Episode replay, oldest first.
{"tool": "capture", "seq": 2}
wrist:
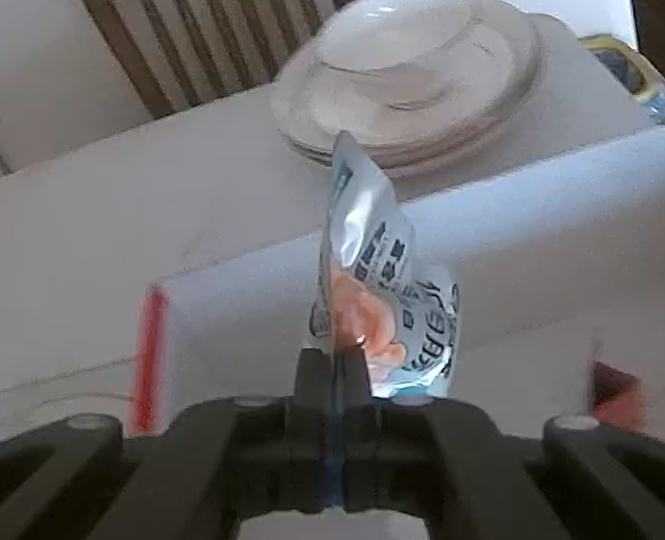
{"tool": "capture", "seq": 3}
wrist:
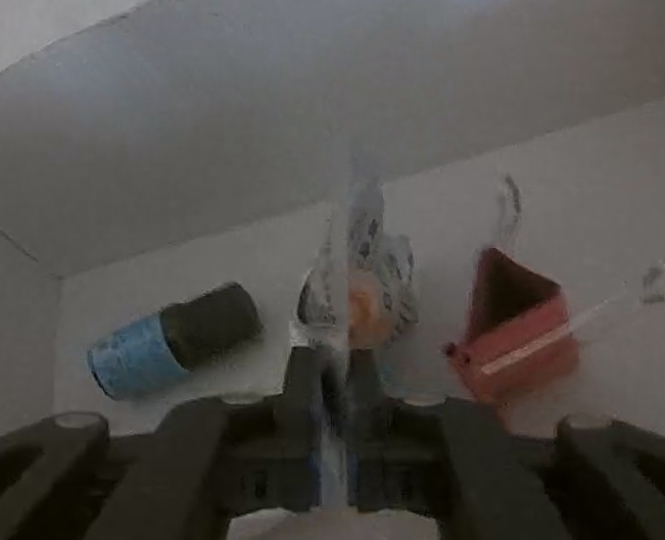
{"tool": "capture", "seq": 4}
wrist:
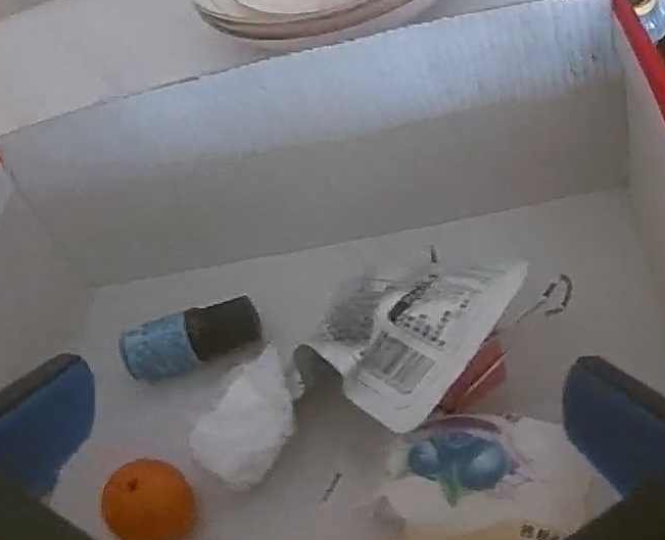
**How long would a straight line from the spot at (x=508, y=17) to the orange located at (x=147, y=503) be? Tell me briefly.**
22.7 cm or so.

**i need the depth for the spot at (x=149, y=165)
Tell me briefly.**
Its depth is about 32.7 cm.

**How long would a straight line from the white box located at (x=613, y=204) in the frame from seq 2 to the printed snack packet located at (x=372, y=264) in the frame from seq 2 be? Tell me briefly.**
~24.5 cm

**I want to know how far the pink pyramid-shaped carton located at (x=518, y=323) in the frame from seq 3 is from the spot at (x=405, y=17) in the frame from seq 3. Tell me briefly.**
About 9.6 cm.

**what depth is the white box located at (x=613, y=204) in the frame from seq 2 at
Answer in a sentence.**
The camera is 34.7 cm from the white box located at (x=613, y=204) in the frame from seq 2.

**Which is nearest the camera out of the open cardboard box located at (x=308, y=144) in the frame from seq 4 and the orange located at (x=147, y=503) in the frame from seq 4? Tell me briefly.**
The orange is nearer.

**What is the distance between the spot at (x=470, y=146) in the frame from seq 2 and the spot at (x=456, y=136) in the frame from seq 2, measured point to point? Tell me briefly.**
Best guess: 1.3 cm.

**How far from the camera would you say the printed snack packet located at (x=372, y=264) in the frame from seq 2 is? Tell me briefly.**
13.9 cm, roughly.

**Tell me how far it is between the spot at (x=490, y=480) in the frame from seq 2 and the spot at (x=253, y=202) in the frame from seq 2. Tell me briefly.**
Somewhere around 50.7 cm.

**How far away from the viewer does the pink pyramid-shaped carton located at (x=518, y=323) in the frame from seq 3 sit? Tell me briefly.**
Roughly 18.1 cm from the viewpoint.

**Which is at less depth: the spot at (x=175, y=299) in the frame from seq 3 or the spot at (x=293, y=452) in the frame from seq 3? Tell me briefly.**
That's the spot at (x=293, y=452) in the frame from seq 3.

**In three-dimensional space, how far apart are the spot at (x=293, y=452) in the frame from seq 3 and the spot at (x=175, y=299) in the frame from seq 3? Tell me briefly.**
Just about 20.2 cm.

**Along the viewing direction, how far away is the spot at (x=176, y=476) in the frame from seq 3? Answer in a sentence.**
The camera is 7.9 cm from the spot at (x=176, y=476) in the frame from seq 3.

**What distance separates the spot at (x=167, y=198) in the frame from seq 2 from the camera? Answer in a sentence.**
The camera is 62.0 cm from the spot at (x=167, y=198) in the frame from seq 2.

